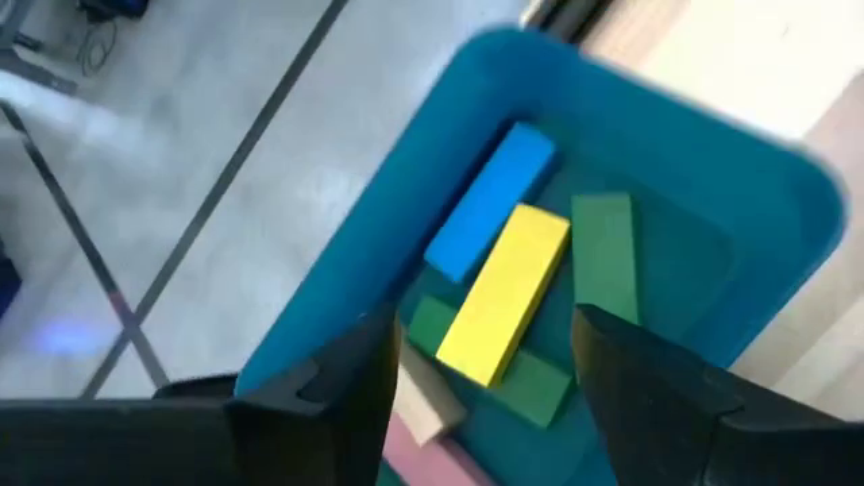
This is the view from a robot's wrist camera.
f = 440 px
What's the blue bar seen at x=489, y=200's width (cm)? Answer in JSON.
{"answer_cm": 2.2}
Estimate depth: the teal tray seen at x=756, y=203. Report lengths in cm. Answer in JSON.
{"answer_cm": 14.1}
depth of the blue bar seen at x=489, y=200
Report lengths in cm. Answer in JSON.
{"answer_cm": 19.8}
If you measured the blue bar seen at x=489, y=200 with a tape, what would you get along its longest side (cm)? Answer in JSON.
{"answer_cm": 7.6}
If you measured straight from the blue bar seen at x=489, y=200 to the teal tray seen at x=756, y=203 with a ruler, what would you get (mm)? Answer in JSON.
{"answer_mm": 99}
